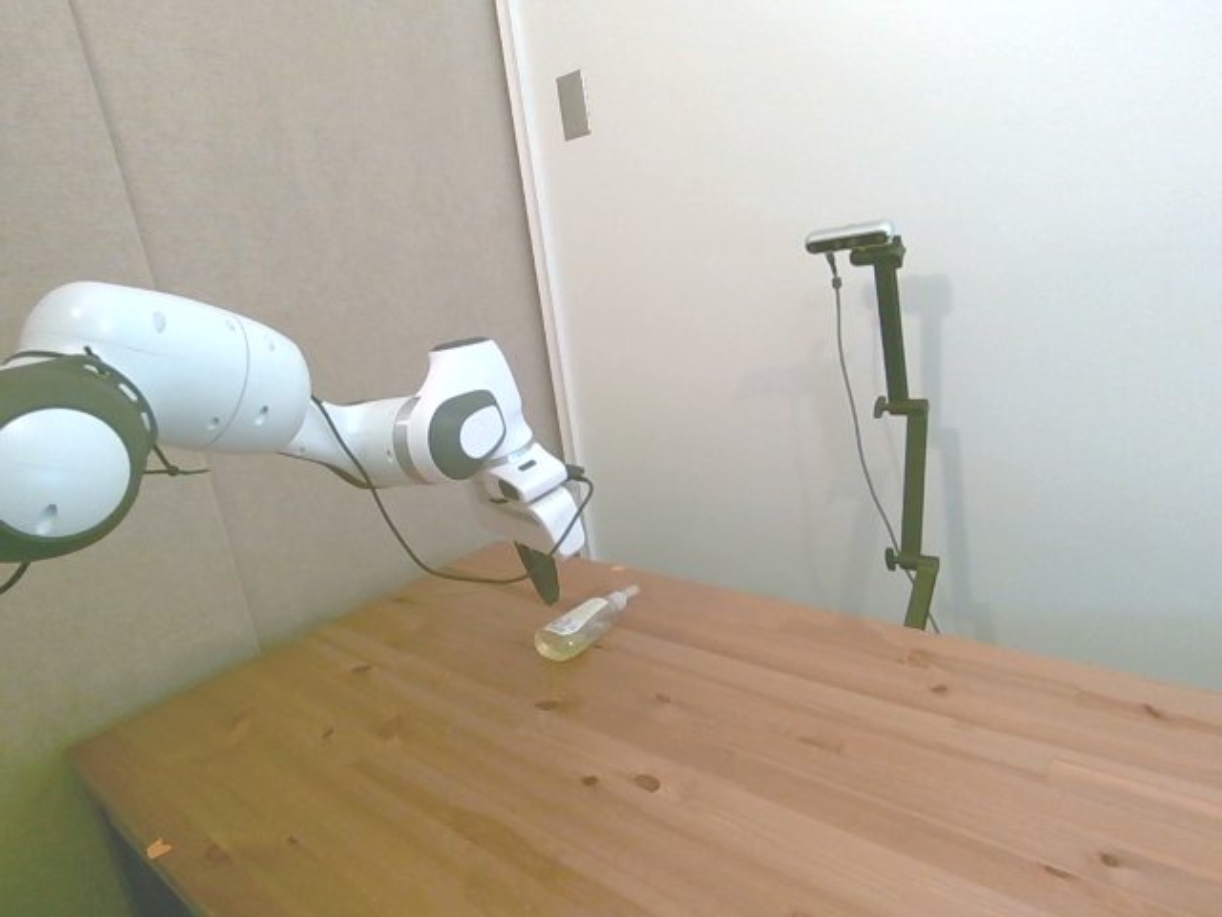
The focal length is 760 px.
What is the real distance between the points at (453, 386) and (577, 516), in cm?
19.9
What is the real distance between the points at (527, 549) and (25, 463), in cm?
58.8
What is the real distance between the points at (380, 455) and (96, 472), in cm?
36.8
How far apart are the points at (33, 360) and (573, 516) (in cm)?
50.8
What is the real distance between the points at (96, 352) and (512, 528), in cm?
51.2
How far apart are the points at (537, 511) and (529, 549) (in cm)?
11.3
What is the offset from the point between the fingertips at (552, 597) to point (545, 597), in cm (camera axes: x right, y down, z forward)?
-0.9, -0.2, -1.0
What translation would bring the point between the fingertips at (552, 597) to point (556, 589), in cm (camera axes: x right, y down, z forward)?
0.6, -1.1, -1.0
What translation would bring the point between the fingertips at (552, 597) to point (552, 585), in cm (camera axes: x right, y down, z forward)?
0.1, -1.7, -1.6
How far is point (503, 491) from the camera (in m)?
0.847
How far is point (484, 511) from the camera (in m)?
0.965
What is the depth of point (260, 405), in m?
0.563
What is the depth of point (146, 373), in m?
0.491
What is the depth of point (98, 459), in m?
0.412
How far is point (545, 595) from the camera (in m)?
0.954
